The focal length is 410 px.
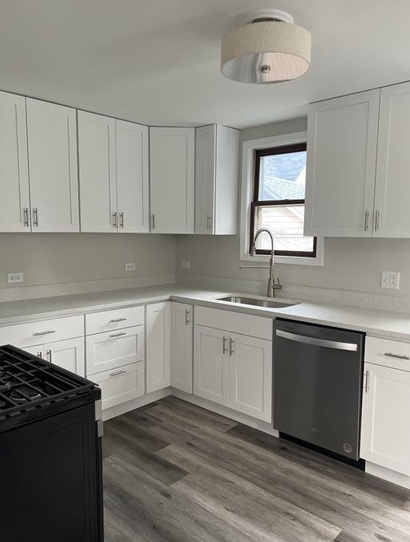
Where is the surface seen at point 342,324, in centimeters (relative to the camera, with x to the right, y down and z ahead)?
(84, 32, 251)

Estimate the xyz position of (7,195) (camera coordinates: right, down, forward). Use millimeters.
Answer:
(-1339, -511, 2787)

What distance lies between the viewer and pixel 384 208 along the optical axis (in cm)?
262

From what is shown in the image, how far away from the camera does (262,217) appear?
3.76 m

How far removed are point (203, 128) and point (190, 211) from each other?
0.73m

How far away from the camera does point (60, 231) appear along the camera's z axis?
3100mm

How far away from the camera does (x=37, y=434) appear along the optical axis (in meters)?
1.22

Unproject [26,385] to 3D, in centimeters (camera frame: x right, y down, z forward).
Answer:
(-62, 40, 143)

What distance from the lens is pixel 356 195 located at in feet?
9.00

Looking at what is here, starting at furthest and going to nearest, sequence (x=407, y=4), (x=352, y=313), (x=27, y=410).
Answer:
(x=352, y=313)
(x=407, y=4)
(x=27, y=410)

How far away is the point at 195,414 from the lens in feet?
10.9

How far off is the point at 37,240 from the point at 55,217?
379 mm

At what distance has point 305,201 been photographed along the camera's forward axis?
3.05 meters

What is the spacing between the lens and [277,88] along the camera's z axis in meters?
2.60

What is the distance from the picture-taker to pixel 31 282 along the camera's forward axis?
328 cm

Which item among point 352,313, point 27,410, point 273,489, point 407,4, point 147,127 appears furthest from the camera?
point 147,127

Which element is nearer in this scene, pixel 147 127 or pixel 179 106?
pixel 179 106

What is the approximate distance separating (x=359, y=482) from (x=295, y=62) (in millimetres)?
2332

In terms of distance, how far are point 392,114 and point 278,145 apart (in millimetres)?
1122

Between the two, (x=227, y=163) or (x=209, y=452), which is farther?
(x=227, y=163)

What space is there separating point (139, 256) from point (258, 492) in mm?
2449

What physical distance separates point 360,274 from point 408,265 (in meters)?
0.34

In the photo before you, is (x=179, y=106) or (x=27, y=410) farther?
(x=179, y=106)
